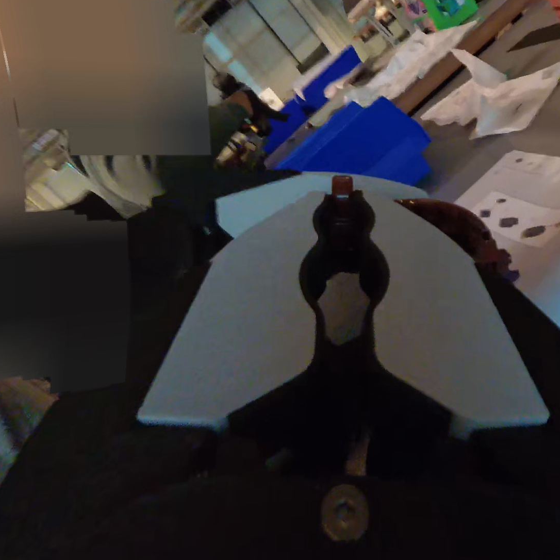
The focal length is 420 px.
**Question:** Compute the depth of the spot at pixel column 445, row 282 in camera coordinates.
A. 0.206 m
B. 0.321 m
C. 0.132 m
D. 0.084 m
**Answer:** D.

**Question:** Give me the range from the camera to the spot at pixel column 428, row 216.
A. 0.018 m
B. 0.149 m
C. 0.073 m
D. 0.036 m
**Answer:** B.

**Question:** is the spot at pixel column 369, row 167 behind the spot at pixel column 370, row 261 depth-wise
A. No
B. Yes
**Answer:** B.

